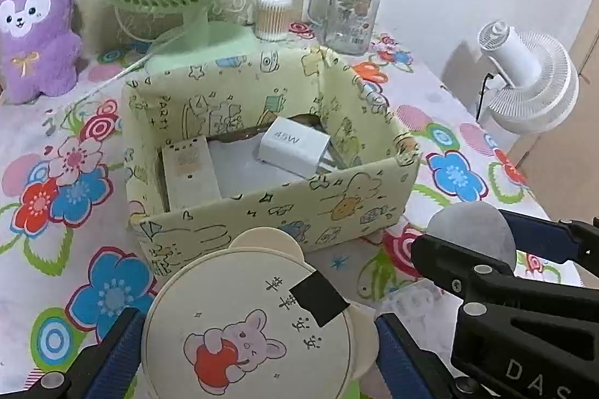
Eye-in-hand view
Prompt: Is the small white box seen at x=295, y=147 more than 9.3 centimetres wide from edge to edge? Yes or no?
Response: no

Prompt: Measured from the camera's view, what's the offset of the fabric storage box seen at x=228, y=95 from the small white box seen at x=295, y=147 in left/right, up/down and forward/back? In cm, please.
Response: left 6.0, up 4.8, back 0.7

